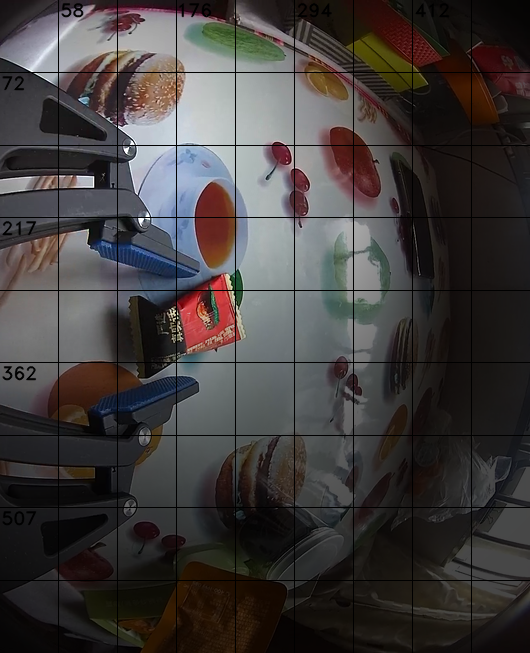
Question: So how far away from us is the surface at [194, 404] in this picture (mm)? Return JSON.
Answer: {"estimate_mm": 135}

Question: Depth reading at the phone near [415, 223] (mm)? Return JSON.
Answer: {"estimate_mm": 256}

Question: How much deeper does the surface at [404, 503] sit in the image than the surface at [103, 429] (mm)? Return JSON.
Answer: {"estimate_mm": 257}

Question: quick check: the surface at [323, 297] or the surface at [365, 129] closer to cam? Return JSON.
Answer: {"estimate": "surface at [323, 297]"}

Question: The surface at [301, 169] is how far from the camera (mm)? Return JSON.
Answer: {"estimate_mm": 164}

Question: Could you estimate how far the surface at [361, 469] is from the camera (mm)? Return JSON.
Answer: {"estimate_mm": 240}

